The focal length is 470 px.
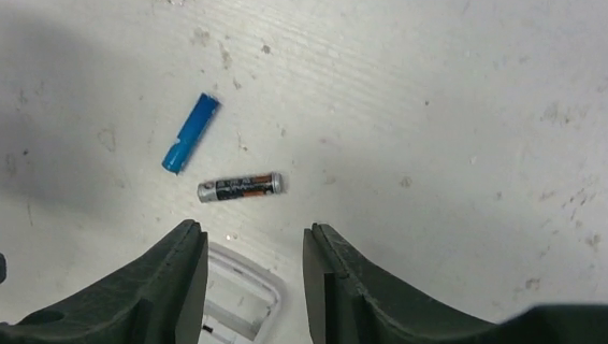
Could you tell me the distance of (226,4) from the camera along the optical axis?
22.8cm

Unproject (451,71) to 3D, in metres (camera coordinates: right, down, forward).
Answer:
(0.069, -0.047, 0.226)

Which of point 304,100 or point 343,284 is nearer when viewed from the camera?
point 343,284

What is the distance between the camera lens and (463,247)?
0.768 feet

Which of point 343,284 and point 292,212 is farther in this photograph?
point 292,212

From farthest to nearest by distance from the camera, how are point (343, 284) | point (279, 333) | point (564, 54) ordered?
point (279, 333)
point (564, 54)
point (343, 284)

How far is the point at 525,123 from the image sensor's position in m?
0.227

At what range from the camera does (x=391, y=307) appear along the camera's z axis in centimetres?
8.1

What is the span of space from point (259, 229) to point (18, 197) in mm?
136

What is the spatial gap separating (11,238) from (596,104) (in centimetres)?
30.6

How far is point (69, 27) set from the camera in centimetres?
23.3

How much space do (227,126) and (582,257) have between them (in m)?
0.182

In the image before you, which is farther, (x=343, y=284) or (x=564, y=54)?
(x=564, y=54)

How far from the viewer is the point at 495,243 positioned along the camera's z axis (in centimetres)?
23.3

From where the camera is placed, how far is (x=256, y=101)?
0.762ft

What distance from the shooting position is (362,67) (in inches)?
8.98

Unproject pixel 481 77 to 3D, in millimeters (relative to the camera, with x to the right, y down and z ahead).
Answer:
(83, -44, 226)

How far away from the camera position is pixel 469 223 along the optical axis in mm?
233

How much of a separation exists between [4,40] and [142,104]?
8.5 centimetres

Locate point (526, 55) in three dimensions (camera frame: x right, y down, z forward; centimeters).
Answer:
(10.2, -5.4, 22.4)

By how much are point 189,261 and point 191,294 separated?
10mm

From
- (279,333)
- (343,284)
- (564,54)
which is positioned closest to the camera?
(343,284)

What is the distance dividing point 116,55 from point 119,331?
0.660 feet
